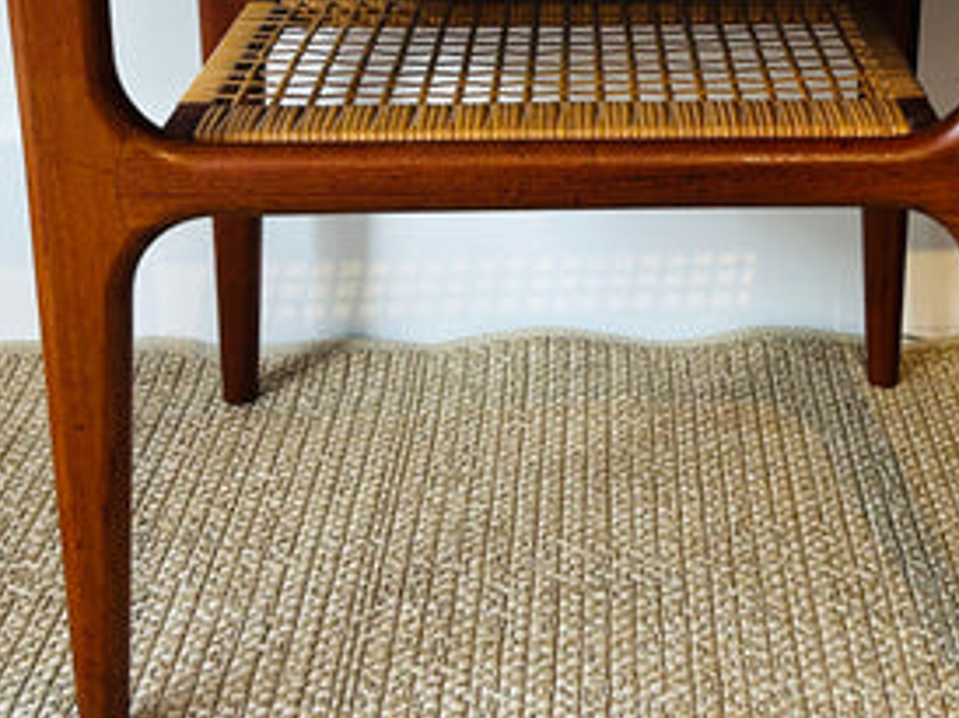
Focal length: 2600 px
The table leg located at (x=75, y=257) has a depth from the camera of 1.46 m.
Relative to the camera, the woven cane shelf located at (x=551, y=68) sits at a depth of 1.60 m.
